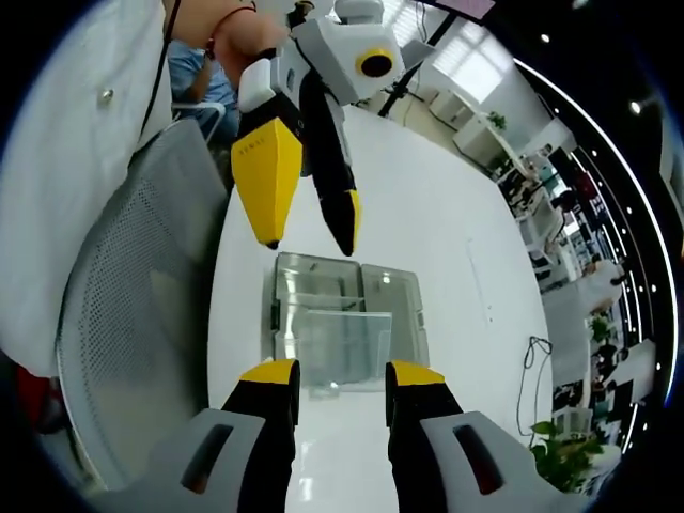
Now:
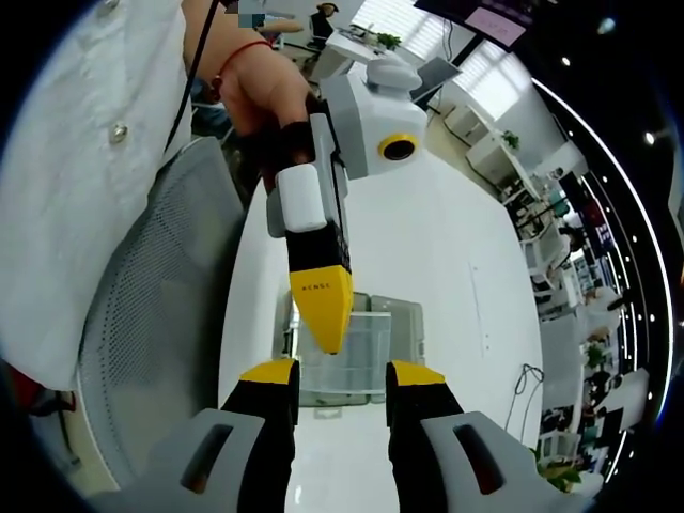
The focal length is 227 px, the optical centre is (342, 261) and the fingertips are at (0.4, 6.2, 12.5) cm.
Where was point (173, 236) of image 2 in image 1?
[158, 219]
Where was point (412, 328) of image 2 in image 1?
[409, 298]
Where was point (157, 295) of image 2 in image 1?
[141, 279]
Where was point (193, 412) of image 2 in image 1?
[192, 411]
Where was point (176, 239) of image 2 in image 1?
[161, 223]
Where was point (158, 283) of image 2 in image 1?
[142, 267]
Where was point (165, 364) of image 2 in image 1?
[150, 357]
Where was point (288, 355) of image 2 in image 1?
[276, 331]
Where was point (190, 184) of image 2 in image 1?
[172, 165]
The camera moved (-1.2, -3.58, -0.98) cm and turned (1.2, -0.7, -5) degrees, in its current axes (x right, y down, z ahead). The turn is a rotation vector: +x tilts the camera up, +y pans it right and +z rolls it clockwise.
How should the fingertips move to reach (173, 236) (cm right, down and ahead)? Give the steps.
Same point in image 1: (158, 219)
Lens distortion: too large to triangulate
Depth ≈ 19.4 cm
Right of the camera ≈ -18.2 cm
Down from the camera ≈ -2.7 cm
Offset = (right, down, depth) - fingertips = (-18.2, -2.7, 19.4) - (0.4, 6.2, 12.5) = (-18.6, -8.9, 6.9) cm
Between the fingers? no
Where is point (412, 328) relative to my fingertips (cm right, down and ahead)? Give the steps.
Same point in image 1: (409, 298)
Lens distortion: too large to triangulate
Depth ≈ 36.2 cm
Right of the camera ≈ 11.8 cm
Down from the camera ≈ 11.4 cm
Offset = (right, down, depth) - fingertips = (11.8, 11.4, 36.2) - (0.4, 6.2, 12.5) = (11.4, 5.2, 23.7) cm
Between the fingers? no
